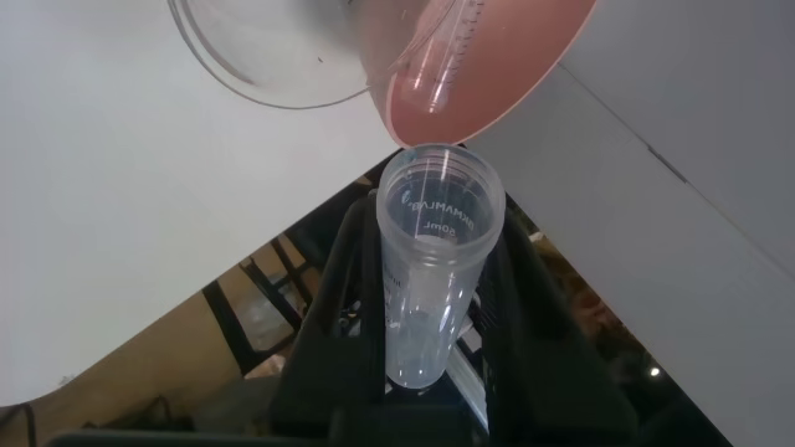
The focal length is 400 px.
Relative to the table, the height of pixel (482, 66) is 4.2 centimeters.
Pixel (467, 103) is 5.6 centimeters above the table.
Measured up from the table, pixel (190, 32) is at 0.0 centimeters.
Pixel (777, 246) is 26.5 centimeters above the table.
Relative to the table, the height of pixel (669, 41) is 10.1 centimeters.
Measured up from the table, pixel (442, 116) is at 5.5 centimeters.
